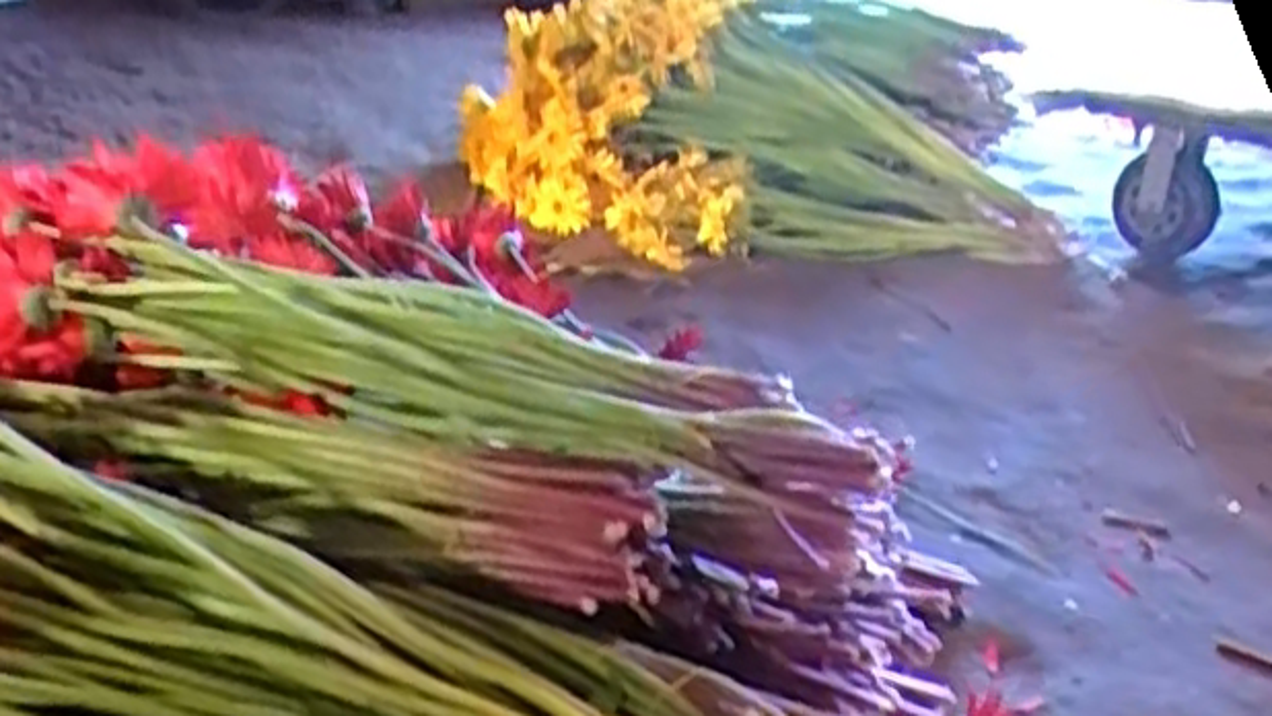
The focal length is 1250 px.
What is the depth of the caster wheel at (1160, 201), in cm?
156.0
